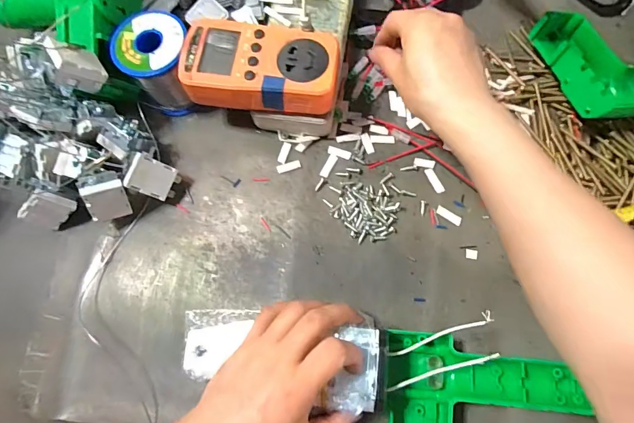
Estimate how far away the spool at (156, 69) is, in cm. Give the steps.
Edge pixels: (163, 11), (163, 110)
Actual span ≈ 9.2 cm
Span in pixels = 110 − 11 = 99 px
Focal length ≈ 380 px
Distance from the camera = focal length × actual span ÷ span in pixels = 380 × 9.2 ÷ 99 = 35.3 cm
